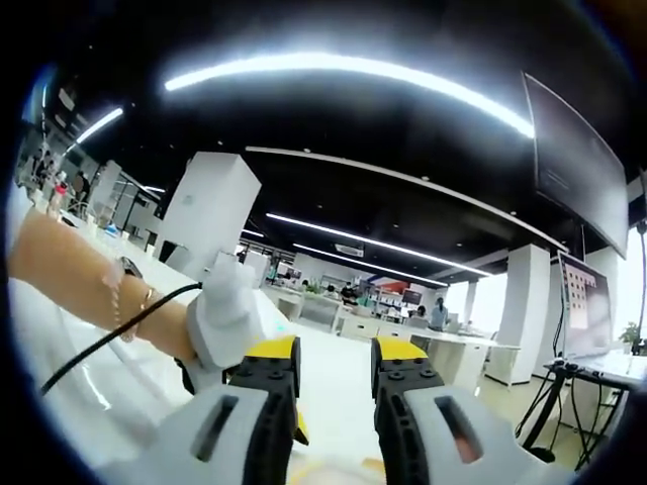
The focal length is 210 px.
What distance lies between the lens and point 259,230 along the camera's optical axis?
4926 mm

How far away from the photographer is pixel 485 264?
13.731 ft

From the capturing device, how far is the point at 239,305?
129 millimetres

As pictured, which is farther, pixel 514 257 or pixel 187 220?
pixel 514 257

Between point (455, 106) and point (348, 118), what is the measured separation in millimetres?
1190

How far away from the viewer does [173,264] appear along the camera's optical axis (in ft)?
5.195

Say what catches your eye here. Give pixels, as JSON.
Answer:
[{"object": "cable", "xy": [123, 328]}]

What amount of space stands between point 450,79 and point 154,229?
14.506 ft

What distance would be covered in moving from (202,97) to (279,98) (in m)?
1.189

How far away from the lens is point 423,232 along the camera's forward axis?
4011mm

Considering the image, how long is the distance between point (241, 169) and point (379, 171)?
7.224 ft

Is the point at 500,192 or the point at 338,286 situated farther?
the point at 338,286

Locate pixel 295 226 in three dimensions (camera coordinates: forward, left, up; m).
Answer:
(4.779, 0.894, 0.432)

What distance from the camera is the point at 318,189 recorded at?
365.1 centimetres

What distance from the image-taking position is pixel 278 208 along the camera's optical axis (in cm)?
480.0

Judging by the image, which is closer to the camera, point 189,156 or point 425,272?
point 189,156

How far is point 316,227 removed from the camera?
15.312 ft

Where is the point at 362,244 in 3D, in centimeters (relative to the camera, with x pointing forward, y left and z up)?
(471.6, -60.4, 4.1)
